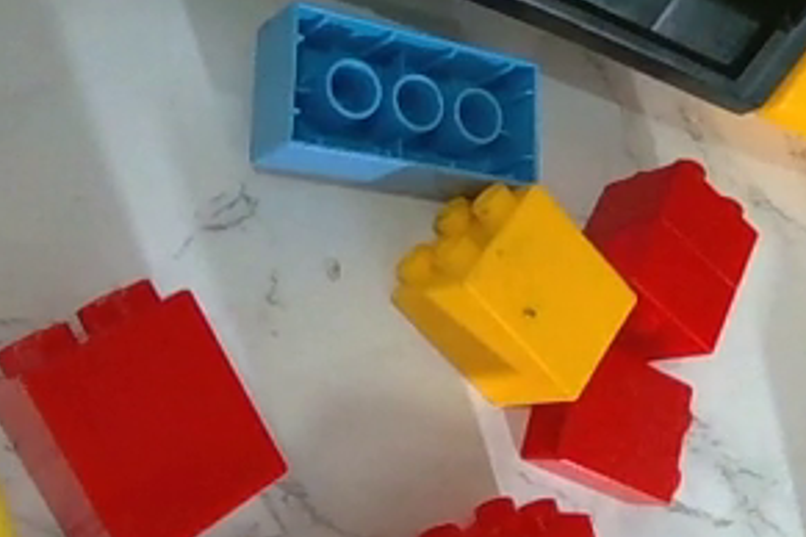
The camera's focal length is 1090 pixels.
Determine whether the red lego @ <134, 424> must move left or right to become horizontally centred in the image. right
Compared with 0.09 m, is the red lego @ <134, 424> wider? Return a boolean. False
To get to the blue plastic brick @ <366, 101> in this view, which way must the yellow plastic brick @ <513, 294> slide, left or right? left
